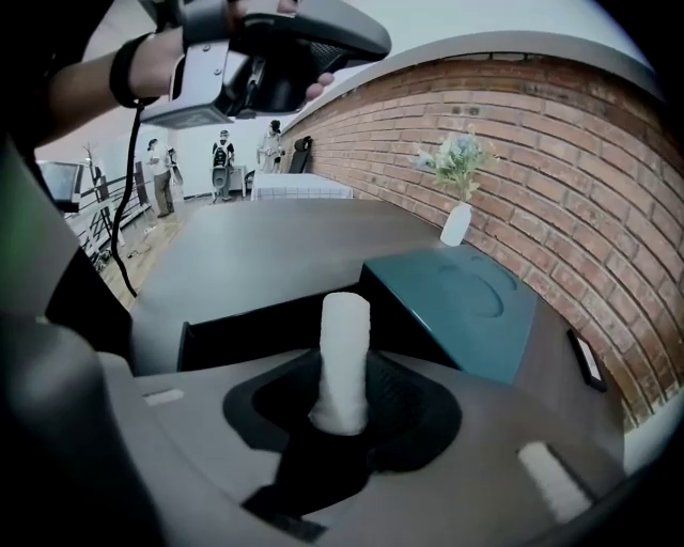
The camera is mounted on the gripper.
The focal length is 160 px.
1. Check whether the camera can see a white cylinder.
yes
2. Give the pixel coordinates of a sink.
I can't answer that: there isn't a sink in the photo.
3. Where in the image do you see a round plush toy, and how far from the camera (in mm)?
I don't see any round plush toy in this image.
